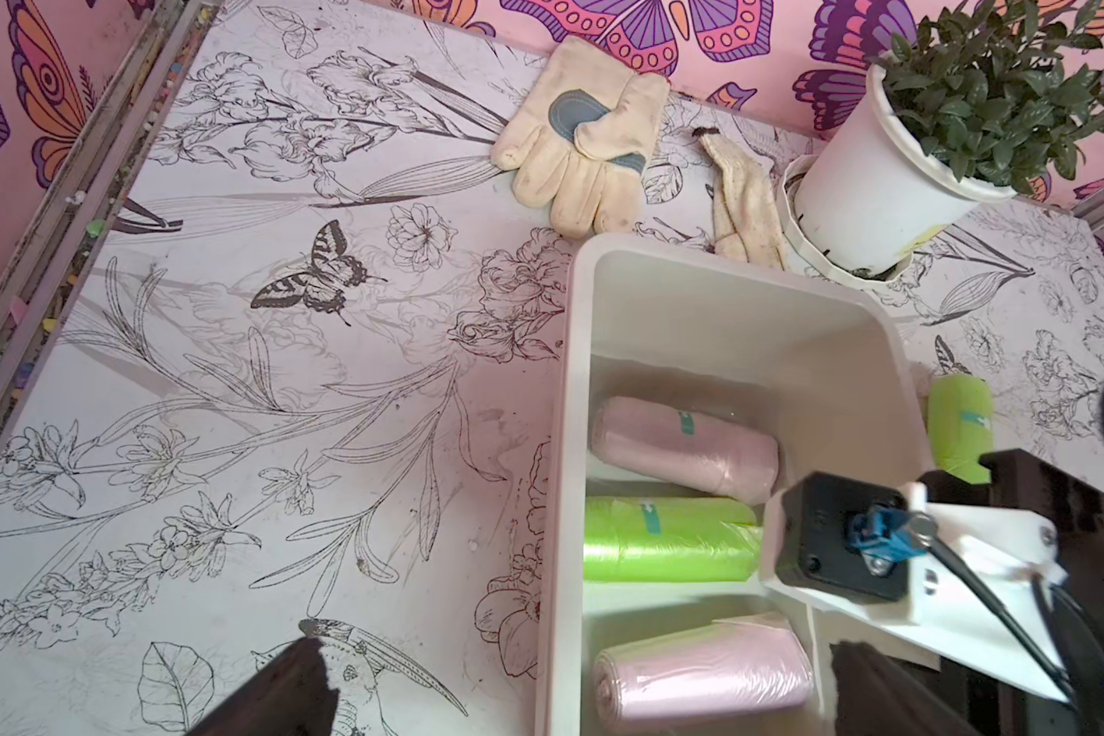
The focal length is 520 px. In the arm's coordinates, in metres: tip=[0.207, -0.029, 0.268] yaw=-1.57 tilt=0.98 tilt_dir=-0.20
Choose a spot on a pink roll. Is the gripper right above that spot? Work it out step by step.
Pink roll: at (700, 451)
Spot straight below the gripper: (463, 671)
Offset right in the image: about 0.146 m
Offset up in the image: about 0.128 m
Image right, in the arm's axes = (cos(yaw), sin(yaw)) = (cos(-1.57), sin(-1.57)) = (0.001, -1.000)
Image up, in the arm's axes = (-sin(yaw), cos(yaw)) = (1.000, 0.001)
Move = offset right * image right + offset up * image up = 0.146 * (0.001, -1.000) + 0.128 * (1.000, 0.001) = (0.128, -0.146) m
New position = tip + move = (0.207, -0.029) + (0.128, -0.146) = (0.335, -0.175) m
Length of the move = sqrt(0.128^2 + (-0.146)^2) = 0.194 m
Lined up (within 0.02 m)? 0.194 >= 0.02, so no
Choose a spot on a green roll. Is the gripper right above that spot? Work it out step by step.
Green roll: at (648, 539)
Spot straight below the gripper: (463, 671)
Offset right in the image: about 0.104 m
Offset up in the image: about 0.070 m
Image right, in the arm's axes = (cos(yaw), sin(yaw)) = (cos(-1.57), sin(-1.57)) = (0.001, -1.000)
Image up, in the arm's axes = (-sin(yaw), cos(yaw)) = (1.000, 0.001)
Move = offset right * image right + offset up * image up = 0.104 * (0.001, -1.000) + 0.070 * (1.000, 0.001) = (0.070, -0.104) m
New position = tip + move = (0.207, -0.029) + (0.070, -0.104) = (0.277, -0.133) m
Length of the move = sqrt(0.070^2 + (-0.104)^2) = 0.125 m
Lined up (within 0.02 m)? 0.125 >= 0.02, so no
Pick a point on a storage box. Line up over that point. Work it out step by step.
Storage box: at (695, 331)
Spot straight below the gripper: (463, 671)
Offset right in the image: about 0.127 m
Offset up in the image: about 0.192 m
Image right, in the arm's axes = (cos(yaw), sin(yaw)) = (cos(-1.57), sin(-1.57)) = (0.001, -1.000)
Image up, in the arm's axes = (-sin(yaw), cos(yaw)) = (1.000, 0.001)
Move = offset right * image right + offset up * image up = 0.127 * (0.001, -1.000) + 0.192 * (1.000, 0.001) = (0.192, -0.127) m
New position = tip + move = (0.207, -0.029) + (0.192, -0.127) = (0.399, -0.156) m
Length of the move = sqrt(0.192^2 + (-0.127)^2) = 0.230 m
Lined up already (within 0.02 m)? 0.230 >= 0.02, so no
